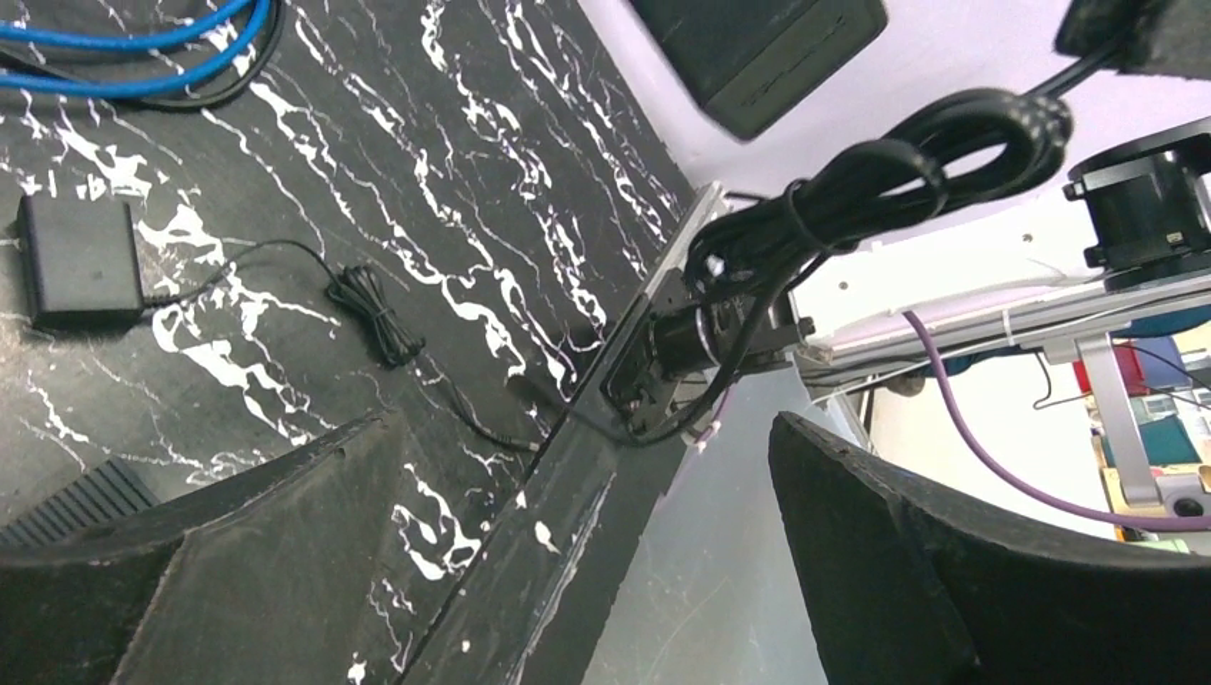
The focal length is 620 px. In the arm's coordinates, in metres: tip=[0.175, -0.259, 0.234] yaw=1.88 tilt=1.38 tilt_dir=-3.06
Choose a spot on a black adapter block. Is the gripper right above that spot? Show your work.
Black adapter block: at (77, 231)
Spot straight below the gripper: (225, 508)
Gap right in the picture ≈ -0.087 m
Gap up in the picture ≈ 0.097 m
Picture right, in the arm's axes = (cos(yaw), sin(yaw)) = (cos(1.88), sin(1.88)) = (-0.304, 0.953)
Picture up, in the arm's axes = (-sin(yaw), cos(yaw)) = (-0.953, -0.304)
Move = gap right × picture right + gap up × picture up = -0.087 × (-0.304, 0.953) + 0.097 × (-0.953, -0.304) = (-0.066, -0.112) m
Goal = tip + move = (0.175, -0.259) + (-0.066, -0.112) = (0.109, -0.371) m
Distance to move = √((-0.066)² + (-0.112)²) = 0.130 m
Lined up (within 0.02 m)? 0.130 ≥ 0.02, so no
